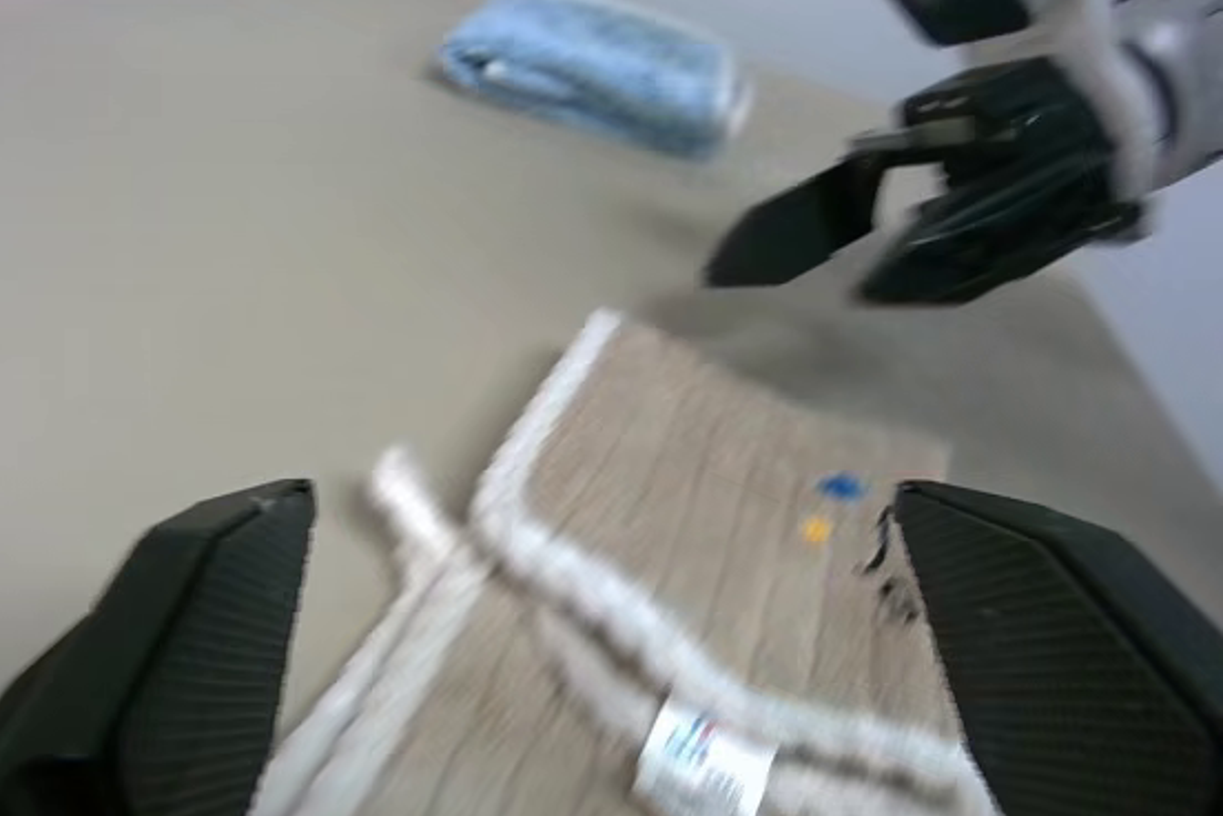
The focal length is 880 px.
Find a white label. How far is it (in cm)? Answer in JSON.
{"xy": [703, 777], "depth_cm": 16.9}
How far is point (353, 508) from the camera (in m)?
0.216
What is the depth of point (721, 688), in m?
0.187
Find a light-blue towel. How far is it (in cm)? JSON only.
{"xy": [566, 56], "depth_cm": 46.0}
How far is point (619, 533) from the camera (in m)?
0.225
